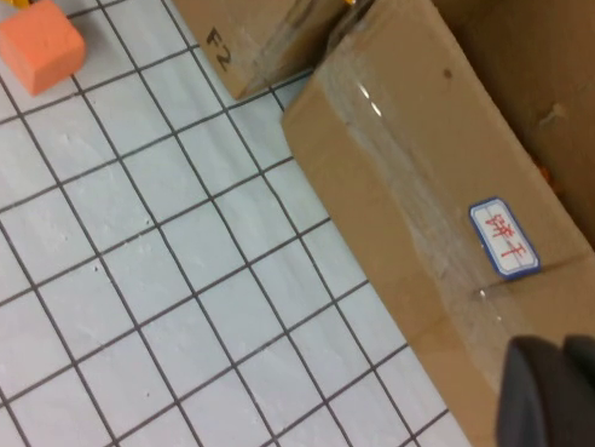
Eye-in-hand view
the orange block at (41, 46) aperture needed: 1.8 in
